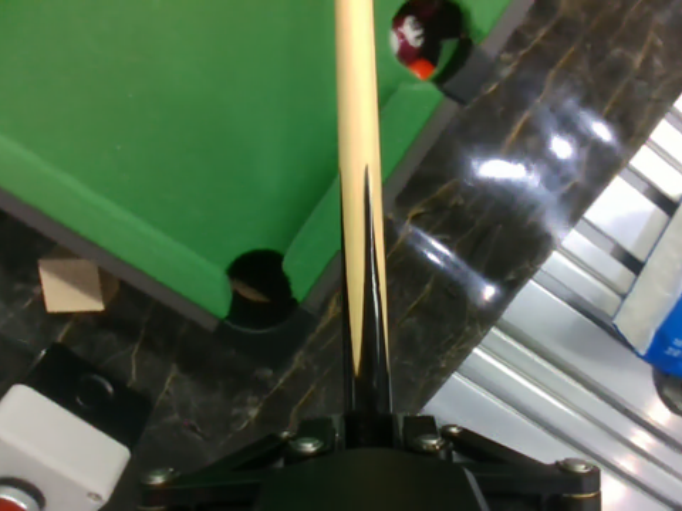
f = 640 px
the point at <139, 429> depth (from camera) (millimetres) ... 376
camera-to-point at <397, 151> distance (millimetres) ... 289
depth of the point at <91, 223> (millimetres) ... 299
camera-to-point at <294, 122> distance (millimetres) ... 303
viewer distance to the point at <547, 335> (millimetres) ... 401
